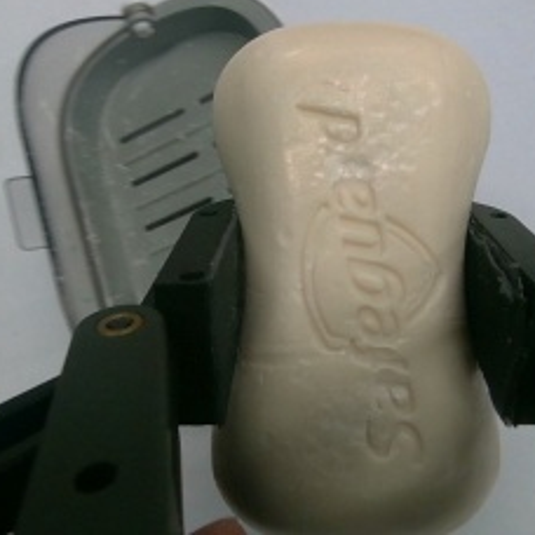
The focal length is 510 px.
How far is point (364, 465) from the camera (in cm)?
7.7
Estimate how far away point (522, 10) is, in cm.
21.1
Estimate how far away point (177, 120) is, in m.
0.166
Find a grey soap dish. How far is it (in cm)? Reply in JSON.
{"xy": [118, 71], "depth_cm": 16.8}
